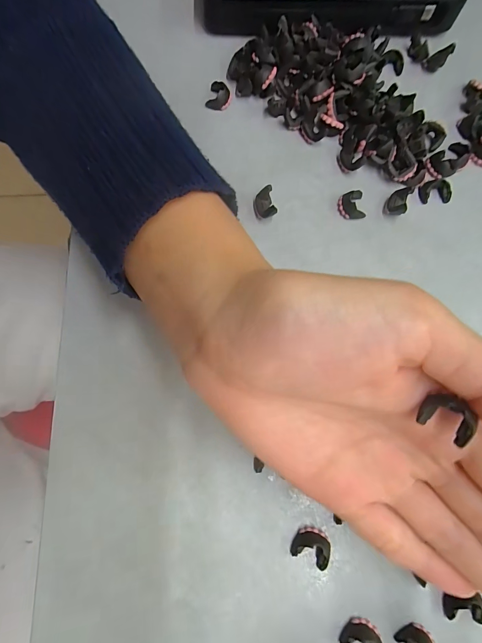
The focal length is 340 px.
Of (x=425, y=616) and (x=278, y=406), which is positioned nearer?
(x=278, y=406)

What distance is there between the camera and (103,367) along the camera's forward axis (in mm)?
161

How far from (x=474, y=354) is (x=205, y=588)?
0.140 meters

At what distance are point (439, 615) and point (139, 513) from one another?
13.5cm

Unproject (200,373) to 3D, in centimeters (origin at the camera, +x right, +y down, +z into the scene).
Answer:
(-1.4, 1.8, 11.6)

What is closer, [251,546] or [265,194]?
[251,546]

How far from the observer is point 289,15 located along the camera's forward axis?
0.644ft

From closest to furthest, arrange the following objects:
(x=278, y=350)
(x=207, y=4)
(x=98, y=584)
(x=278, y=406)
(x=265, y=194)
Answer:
(x=278, y=350)
(x=278, y=406)
(x=98, y=584)
(x=265, y=194)
(x=207, y=4)

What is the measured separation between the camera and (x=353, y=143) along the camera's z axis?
184mm

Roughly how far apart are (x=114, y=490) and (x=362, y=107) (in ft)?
0.752

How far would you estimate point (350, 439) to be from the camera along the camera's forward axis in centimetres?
12.2

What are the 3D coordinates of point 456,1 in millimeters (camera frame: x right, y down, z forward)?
(126, -187, 196)

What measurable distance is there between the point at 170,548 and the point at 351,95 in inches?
9.67

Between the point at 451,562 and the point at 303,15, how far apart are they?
278mm

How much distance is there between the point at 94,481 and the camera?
5.84 inches

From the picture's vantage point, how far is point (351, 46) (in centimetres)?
18.8

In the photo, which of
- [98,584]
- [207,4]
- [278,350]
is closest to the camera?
[278,350]

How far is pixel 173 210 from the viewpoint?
0.117 m

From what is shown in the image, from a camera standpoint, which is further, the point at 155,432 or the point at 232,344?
the point at 155,432

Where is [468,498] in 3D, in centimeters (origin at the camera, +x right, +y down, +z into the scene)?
(7.9, 6.1, 11.6)

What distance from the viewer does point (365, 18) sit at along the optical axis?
201 mm

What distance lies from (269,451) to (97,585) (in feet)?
0.309

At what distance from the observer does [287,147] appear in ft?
0.635
